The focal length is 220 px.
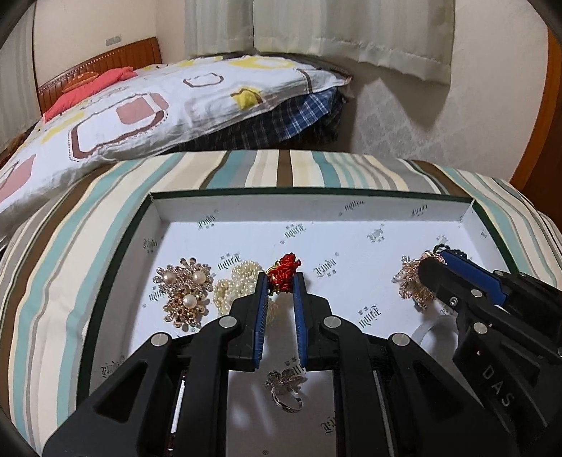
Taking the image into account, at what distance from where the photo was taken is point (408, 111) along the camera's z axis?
62.0cm

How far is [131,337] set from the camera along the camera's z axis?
116 millimetres

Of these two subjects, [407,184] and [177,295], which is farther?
[407,184]

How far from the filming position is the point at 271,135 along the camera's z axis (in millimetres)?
636

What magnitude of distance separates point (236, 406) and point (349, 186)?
8.71 inches

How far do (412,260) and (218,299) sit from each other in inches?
6.14

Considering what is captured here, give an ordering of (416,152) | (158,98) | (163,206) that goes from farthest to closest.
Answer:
(416,152), (158,98), (163,206)

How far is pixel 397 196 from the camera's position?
0.177m

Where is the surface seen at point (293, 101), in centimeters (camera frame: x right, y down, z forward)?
(3.8, -39.5, 60.8)

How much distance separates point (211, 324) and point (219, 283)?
2.83 inches

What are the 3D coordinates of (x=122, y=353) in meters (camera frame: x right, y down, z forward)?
(-0.108, 0.086, 0.105)

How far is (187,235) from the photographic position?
18.0 cm

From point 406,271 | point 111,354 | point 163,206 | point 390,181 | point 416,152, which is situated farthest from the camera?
point 416,152

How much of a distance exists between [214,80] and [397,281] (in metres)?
0.662

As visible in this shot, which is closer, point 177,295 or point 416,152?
point 177,295

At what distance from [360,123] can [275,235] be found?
2.699 ft

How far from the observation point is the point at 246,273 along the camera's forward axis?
150 mm

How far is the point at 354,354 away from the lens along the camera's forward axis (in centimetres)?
6.1

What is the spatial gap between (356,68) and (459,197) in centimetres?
74.8

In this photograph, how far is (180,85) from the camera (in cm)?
48.9

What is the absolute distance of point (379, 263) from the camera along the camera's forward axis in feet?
0.539

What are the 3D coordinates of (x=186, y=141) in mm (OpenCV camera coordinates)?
(-210, -192, 436)

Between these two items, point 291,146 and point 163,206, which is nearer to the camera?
point 163,206
